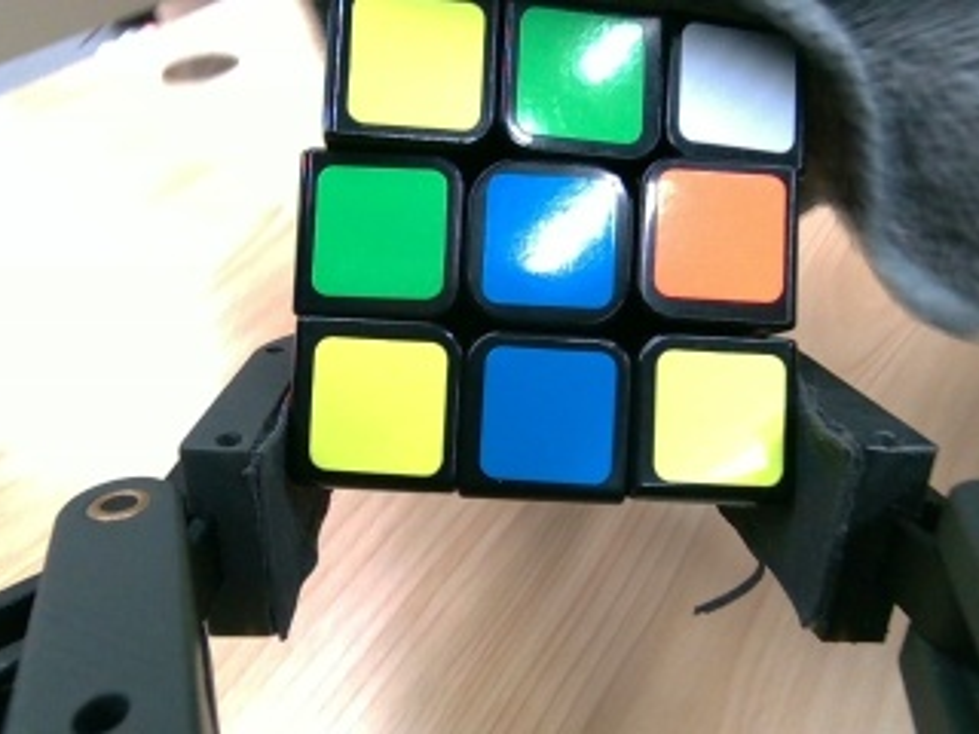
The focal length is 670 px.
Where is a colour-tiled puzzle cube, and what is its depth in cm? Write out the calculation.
Pixel: (546, 258)
Opposite edges: (296, 241), (795, 259)
Size in the image = √((795 − 296)² + (259 − 241)²) = 499 px
Real size ≈ 5.9 cm
Depth = focal length × real size / size in the image = 670 × 5.9 / 499 = 7.9 cm
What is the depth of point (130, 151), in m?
0.34
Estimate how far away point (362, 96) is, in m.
0.08
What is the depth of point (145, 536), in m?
0.07
